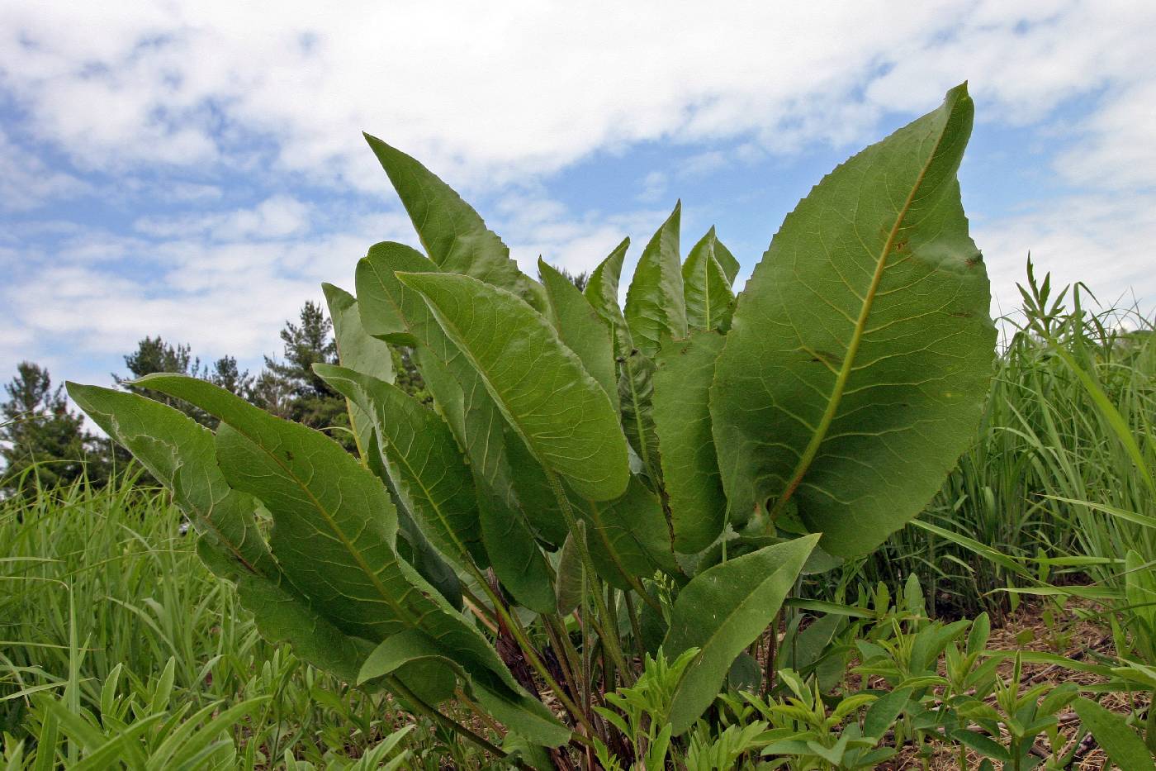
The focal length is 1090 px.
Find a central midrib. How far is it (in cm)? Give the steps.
Position in the image: (853, 338)
Opposite edges: (774, 519), (947, 119)
Span in the image = sqrt((947 - 774)^2 + (519 - 119)^2) = 436 px
Real span ≈ 36.7 cm
Distance from the camera = focal length * real span / span in the image = 1090 * 36.7 / 436 = 91.8 cm
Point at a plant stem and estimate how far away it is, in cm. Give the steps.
Position in the image: (589, 568)
Opposite edges: (545, 468), (623, 669)
Span in the image = sqrt((623 - 545)^2 + (669 - 468)^2) = 216 px
Real span ≈ 18.4 cm
Distance from the camera = focal length * real span / span in the image = 1090 * 18.4 / 216 = 92.9 cm
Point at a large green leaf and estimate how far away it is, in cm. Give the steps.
Position in the image: (860, 343)
Opposite edges: (805, 523), (954, 89)
Span in the image = sqrt((954 - 805)^2 + (523 - 89)^2) = 459 px
Real span ≈ 37.2 cm
Distance from the camera = focal length * real span / span in the image = 1090 * 37.2 / 459 = 88.3 cm
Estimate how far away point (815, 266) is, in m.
0.859
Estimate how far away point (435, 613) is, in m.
0.927
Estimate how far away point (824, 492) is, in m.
0.959
